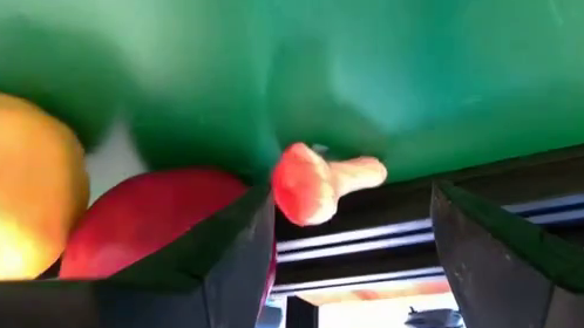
Prompt: Looking from the camera, on which side of the yellow fruit at (15, 164) would you fail to find the red fruit at (160, 203), left or right?
Response: left

Prompt: Which way should I push the yellow fruit at (15, 164) to get it farther from the red fruit at (160, 203): left or right, from the camera's view?
Response: left

